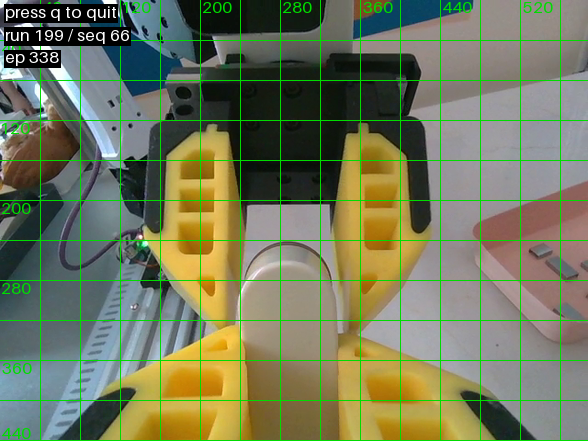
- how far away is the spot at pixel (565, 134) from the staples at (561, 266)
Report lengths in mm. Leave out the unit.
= 274
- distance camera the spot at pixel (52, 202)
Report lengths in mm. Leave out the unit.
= 675
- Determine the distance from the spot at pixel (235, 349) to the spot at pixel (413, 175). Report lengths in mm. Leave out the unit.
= 74
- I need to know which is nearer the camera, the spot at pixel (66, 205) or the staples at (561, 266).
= staples at (561, 266)
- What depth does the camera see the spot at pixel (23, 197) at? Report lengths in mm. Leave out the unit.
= 639
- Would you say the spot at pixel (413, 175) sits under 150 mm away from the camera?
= Yes
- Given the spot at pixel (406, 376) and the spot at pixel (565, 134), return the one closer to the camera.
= spot at pixel (406, 376)
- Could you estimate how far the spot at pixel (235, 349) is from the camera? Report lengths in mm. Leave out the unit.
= 78
